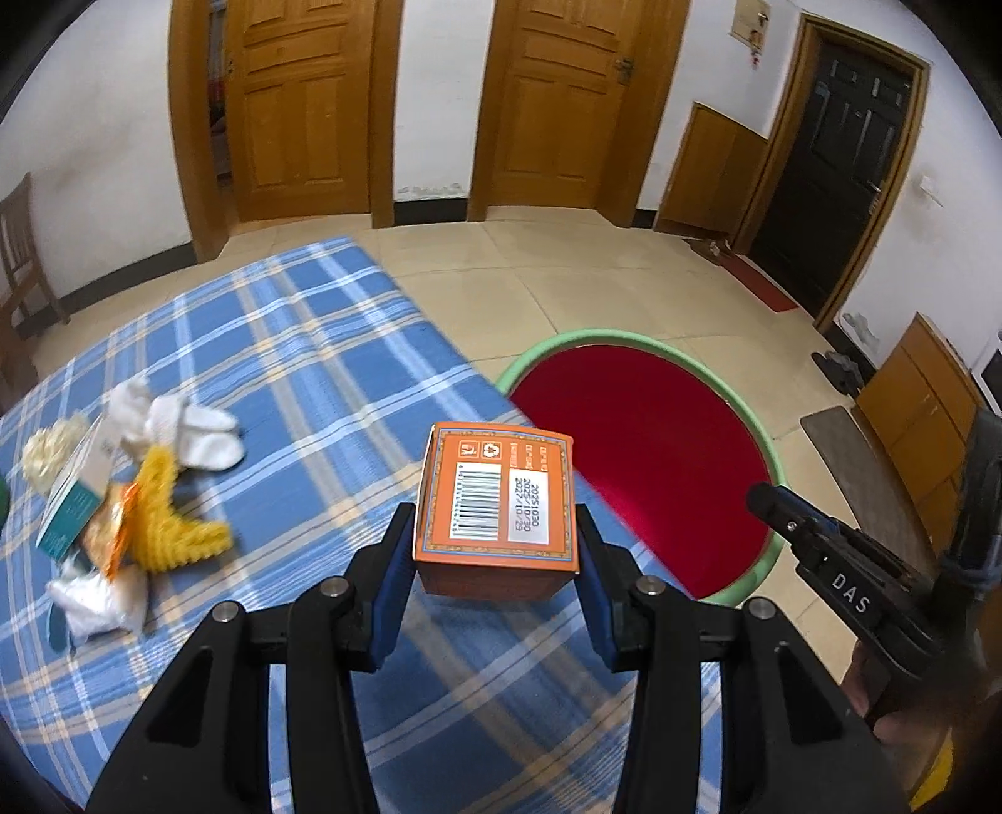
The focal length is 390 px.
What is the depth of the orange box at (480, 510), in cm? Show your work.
Physical span: about 4.1 cm
Edges: (417, 506), (573, 518)
Apparent span = sqrt((573 - 417)^2 + (518 - 506)^2) = 156 px
Depth = focal length * physical span / apparent span = 390 * 4.1 / 156 = 10.2 cm
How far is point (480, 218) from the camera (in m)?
1.716
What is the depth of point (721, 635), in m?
0.060
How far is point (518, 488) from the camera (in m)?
0.102
